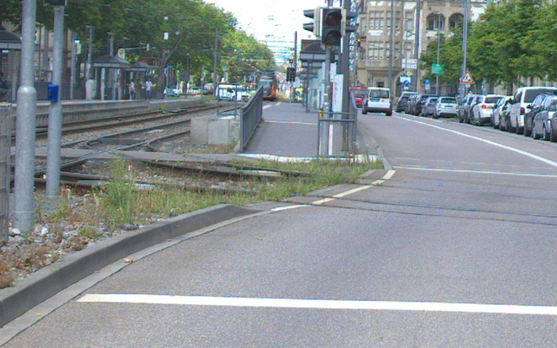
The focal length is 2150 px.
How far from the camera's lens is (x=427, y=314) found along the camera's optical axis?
1383 centimetres

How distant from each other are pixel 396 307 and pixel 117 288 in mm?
2119

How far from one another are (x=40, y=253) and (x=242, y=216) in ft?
18.7

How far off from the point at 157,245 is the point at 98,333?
5680mm

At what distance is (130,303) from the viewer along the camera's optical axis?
1412cm

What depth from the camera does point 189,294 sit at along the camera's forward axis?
48.1 ft

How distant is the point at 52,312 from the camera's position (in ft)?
45.0

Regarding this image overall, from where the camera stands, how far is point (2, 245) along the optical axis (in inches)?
610

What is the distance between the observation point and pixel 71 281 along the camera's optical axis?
1466cm

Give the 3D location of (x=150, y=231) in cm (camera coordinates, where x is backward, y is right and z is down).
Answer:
(-1849, -110, 49)

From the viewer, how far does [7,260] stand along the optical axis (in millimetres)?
14629

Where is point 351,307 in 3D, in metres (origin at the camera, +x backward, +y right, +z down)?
(-14.14, 0.48, 0.88)

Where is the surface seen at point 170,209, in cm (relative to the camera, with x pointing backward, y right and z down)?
(-2095, -105, 34)

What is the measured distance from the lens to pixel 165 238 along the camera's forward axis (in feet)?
60.8

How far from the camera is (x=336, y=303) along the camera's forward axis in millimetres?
14395
